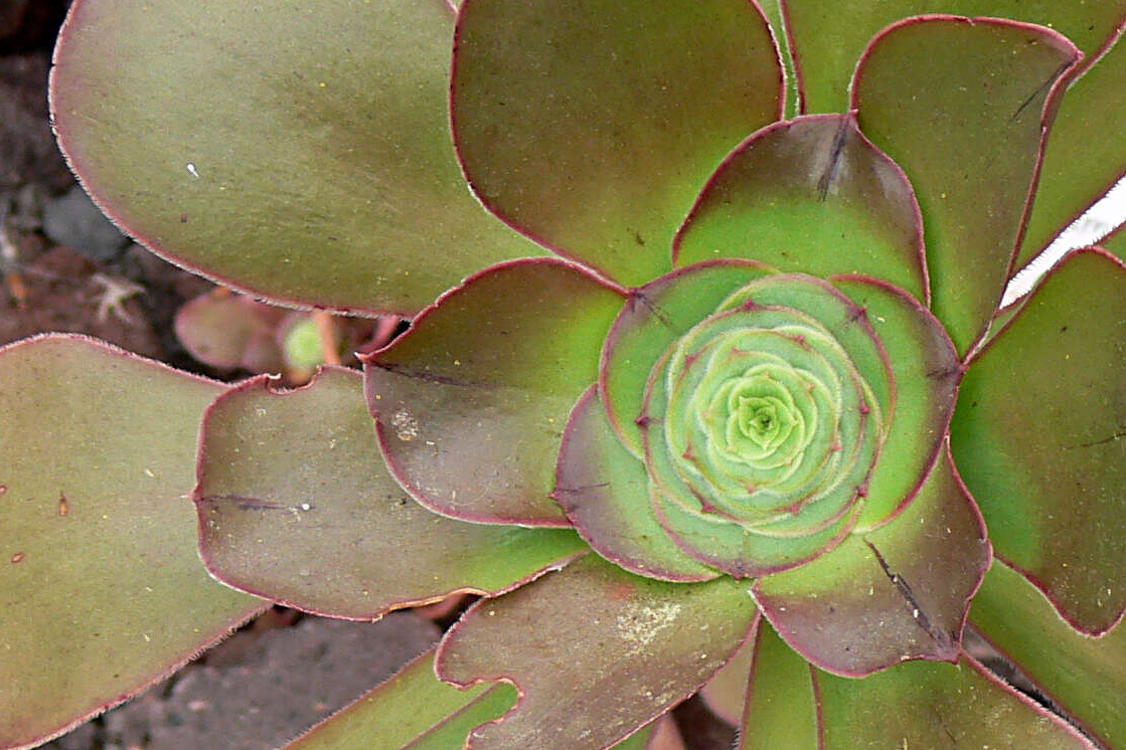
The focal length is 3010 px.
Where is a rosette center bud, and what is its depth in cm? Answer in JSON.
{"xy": [768, 415], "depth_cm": 31.8}
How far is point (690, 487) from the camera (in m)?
0.322
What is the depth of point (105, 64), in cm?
32.2
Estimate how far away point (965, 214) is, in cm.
31.9
